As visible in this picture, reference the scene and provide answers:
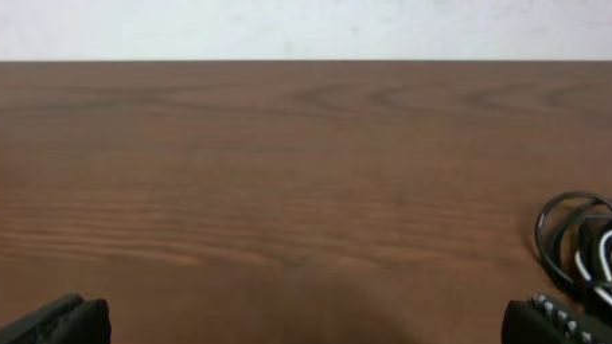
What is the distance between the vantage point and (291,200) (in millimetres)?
390

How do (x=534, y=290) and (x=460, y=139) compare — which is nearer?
(x=534, y=290)

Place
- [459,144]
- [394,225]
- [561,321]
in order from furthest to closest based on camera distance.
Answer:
[459,144] → [394,225] → [561,321]

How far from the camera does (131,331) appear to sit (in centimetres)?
29.5

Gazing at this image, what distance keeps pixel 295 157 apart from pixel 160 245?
153 millimetres

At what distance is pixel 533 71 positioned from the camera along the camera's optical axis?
562mm

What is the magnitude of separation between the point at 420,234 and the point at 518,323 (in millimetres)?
272

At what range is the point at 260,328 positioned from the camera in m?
0.295

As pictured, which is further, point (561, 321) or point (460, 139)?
point (460, 139)

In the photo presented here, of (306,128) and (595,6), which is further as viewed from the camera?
(595,6)

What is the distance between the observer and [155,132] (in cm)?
47.9

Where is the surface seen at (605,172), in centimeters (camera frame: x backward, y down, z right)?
(-40.7, 0.1, 28.3)

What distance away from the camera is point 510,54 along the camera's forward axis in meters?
0.585

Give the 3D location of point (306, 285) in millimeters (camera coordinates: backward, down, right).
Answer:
(-320, 83, 0)

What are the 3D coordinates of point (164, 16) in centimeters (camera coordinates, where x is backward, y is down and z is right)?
(-58.0, -20.8, -18.9)

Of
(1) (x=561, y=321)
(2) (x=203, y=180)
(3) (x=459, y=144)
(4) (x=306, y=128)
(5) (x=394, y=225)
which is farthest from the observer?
(4) (x=306, y=128)

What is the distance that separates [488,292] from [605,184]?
0.181 m

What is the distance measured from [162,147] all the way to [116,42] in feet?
0.802

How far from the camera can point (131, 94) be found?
0.544 metres

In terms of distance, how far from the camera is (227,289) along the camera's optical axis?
320 mm

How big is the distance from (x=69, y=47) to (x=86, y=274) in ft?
1.365

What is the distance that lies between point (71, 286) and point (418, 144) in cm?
33.5

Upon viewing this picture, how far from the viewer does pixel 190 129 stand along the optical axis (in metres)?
0.479
